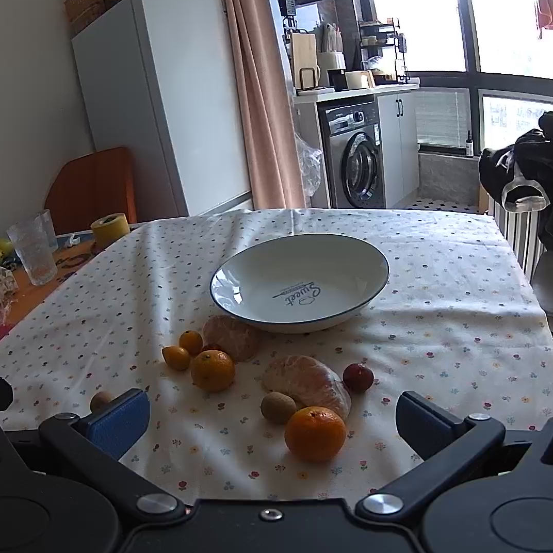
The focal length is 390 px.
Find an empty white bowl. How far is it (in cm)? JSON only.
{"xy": [299, 282], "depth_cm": 48.8}
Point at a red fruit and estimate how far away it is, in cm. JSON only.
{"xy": [358, 376], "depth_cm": 31.5}
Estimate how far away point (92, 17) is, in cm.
106.6
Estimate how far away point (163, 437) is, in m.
0.30
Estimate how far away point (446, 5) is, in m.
1.99
